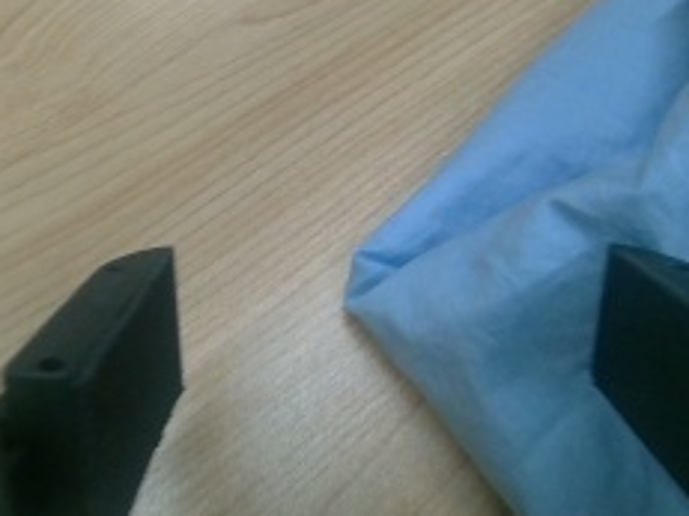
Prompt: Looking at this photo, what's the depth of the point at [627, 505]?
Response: The distance from the camera to the point at [627, 505] is 8.9 centimeters.

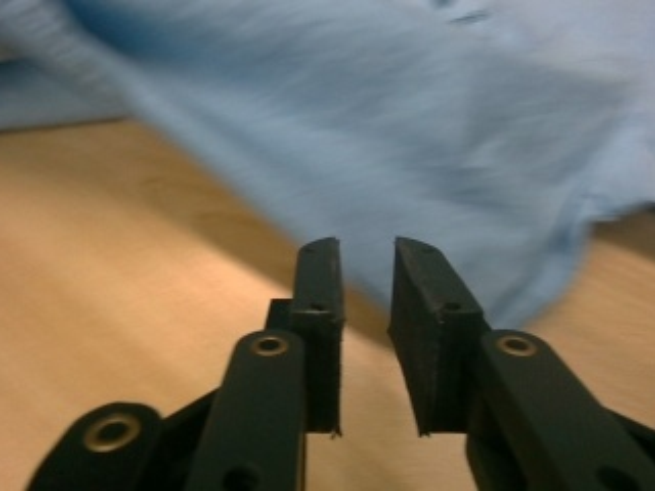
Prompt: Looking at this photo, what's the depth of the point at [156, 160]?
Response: The distance from the camera to the point at [156, 160] is 17.6 centimeters.

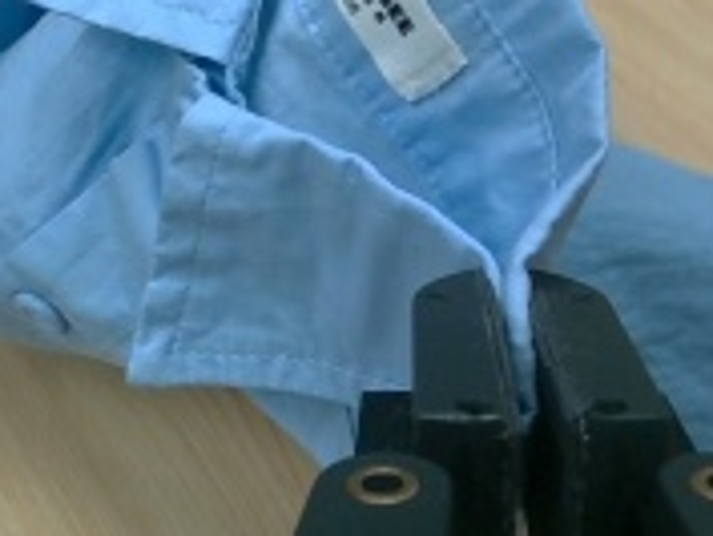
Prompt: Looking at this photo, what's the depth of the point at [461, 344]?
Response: The distance from the camera to the point at [461, 344] is 9.0 centimeters.

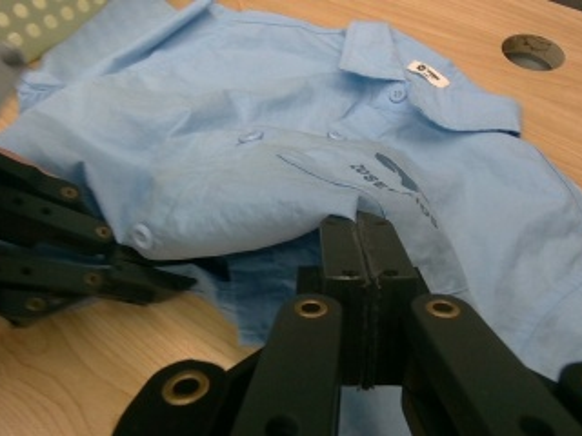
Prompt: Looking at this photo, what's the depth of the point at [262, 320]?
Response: The distance from the camera to the point at [262, 320] is 19.0 centimeters.

